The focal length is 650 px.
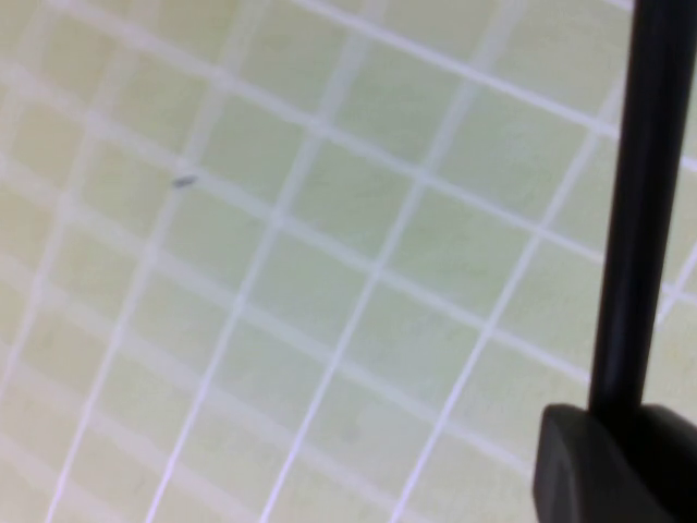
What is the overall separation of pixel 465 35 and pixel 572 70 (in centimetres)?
4.1

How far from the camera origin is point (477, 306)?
0.814ft

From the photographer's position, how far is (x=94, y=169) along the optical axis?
0.292 metres

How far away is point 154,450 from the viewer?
0.294 metres

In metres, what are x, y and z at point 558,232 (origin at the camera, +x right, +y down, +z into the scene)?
(0.079, -0.013, 0.238)

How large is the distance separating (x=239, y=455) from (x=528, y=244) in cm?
14.9

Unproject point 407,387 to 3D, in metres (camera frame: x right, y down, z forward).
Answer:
(0.027, 0.046, 0.258)

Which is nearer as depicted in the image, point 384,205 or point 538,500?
point 538,500

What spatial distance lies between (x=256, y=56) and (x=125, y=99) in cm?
6.3

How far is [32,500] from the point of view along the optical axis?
12.34 inches

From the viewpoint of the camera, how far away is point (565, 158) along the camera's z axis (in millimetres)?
237

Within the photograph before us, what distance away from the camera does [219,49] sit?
0.270m

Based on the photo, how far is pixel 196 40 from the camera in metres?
0.272

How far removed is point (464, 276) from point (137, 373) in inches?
5.91

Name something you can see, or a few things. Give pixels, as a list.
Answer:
- pen [645,196]

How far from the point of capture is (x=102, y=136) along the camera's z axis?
0.950 feet

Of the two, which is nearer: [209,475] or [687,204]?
[687,204]

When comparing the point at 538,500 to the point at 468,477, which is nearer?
the point at 538,500
